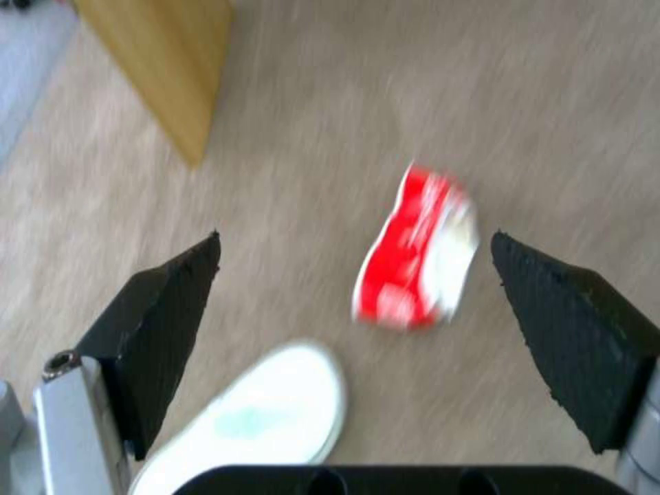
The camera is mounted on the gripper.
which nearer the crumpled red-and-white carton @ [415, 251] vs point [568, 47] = crumpled red-and-white carton @ [415, 251]
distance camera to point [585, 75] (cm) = 42
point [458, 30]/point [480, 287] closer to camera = point [480, 287]
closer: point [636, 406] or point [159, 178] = point [636, 406]
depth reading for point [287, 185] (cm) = 50
